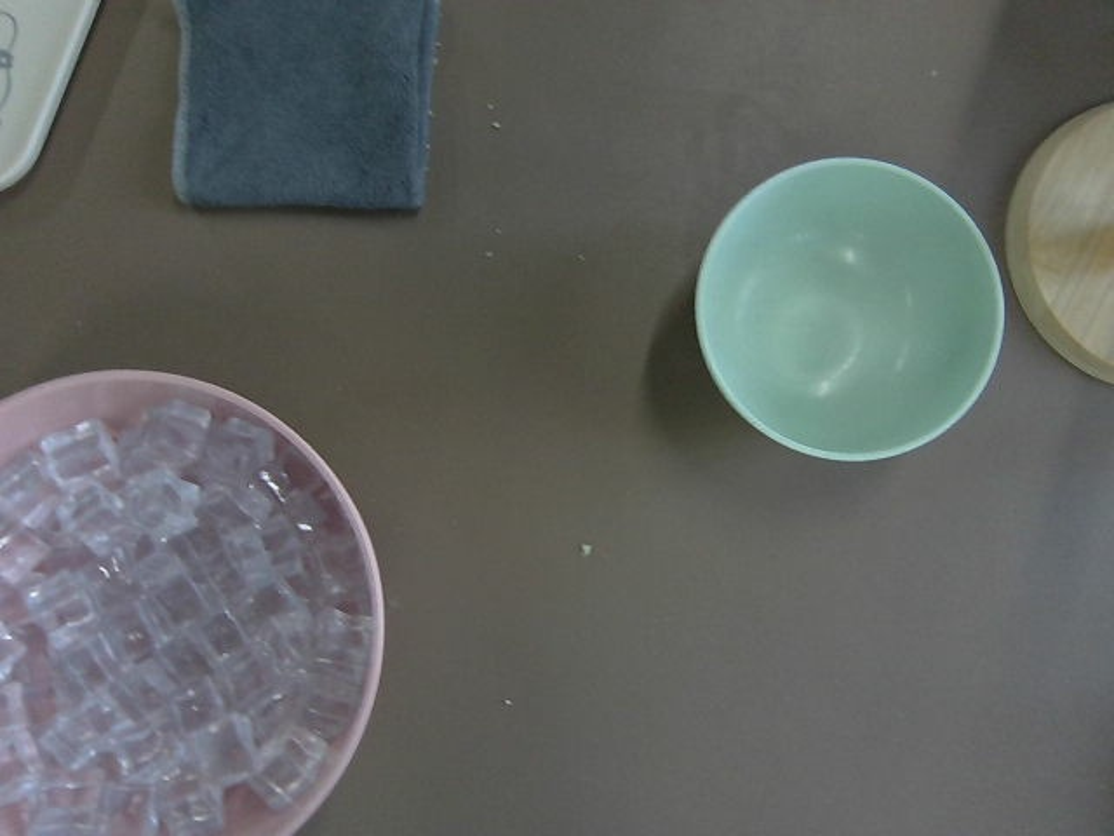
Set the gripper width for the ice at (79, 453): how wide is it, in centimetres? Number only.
3.0
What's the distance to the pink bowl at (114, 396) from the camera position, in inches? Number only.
12.1
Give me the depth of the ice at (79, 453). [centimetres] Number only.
32.8
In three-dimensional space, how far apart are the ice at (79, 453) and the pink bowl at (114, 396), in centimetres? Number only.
3.9
